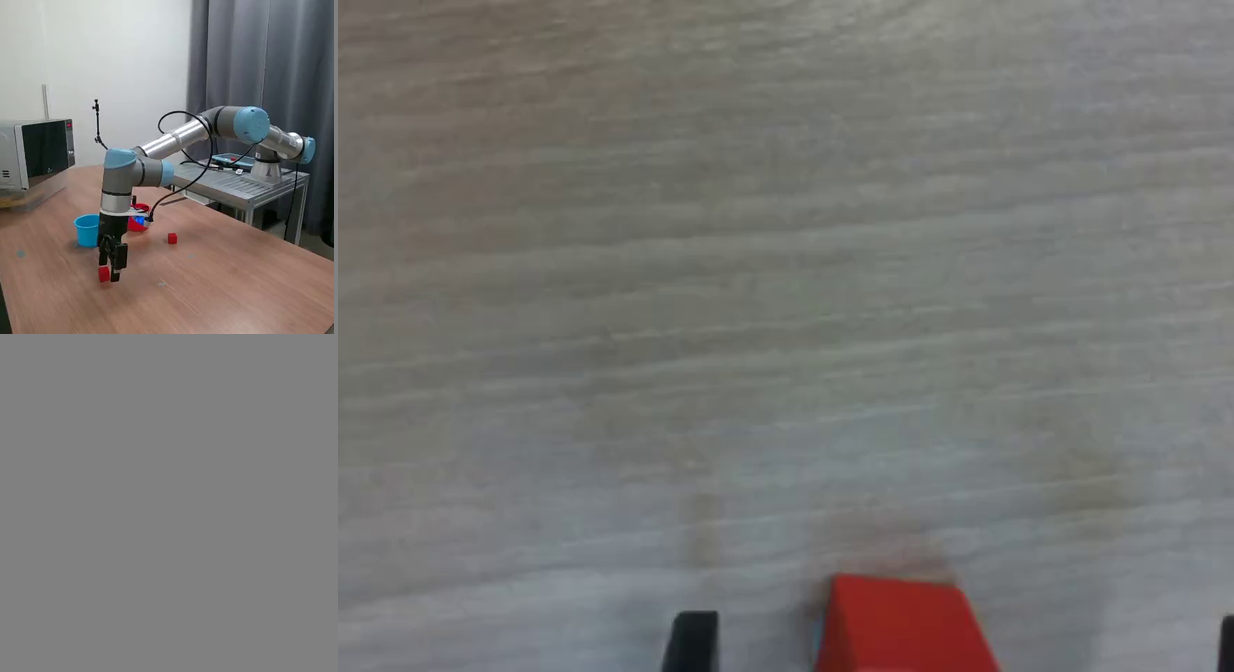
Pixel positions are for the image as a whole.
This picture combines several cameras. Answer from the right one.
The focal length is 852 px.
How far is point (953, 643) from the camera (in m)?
0.148
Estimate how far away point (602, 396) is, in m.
0.147
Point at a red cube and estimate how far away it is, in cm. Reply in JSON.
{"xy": [905, 624], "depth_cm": 15.1}
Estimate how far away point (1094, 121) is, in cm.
13.9
